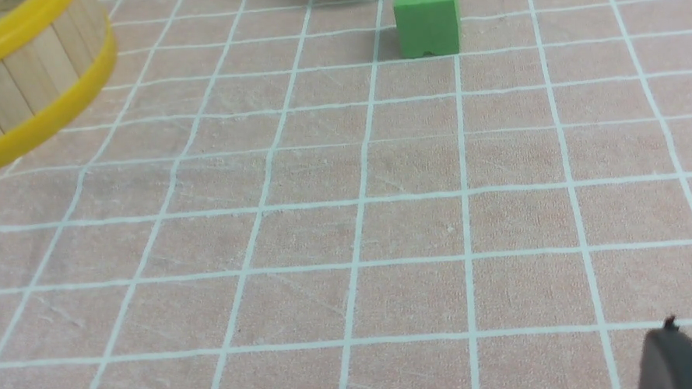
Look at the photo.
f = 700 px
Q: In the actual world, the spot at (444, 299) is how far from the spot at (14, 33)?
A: Around 26.6 centimeters
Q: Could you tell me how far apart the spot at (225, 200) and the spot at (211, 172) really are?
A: Around 2.6 centimeters
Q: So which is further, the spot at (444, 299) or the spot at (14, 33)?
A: The spot at (14, 33)
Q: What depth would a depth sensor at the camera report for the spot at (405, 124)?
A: Around 36.5 centimeters
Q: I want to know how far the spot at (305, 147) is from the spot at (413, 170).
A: Around 6.2 centimeters
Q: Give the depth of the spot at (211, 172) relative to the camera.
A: Around 36.6 centimeters
